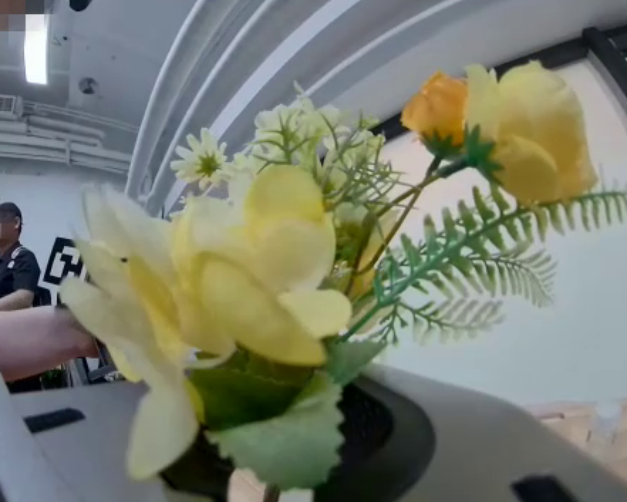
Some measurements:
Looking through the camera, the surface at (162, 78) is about 23.5 in away.
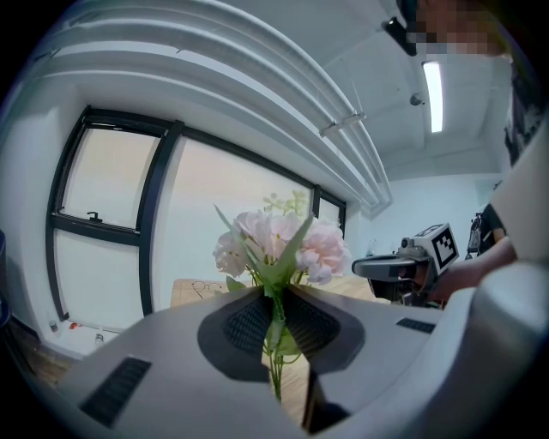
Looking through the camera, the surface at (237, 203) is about 43.7 in away.
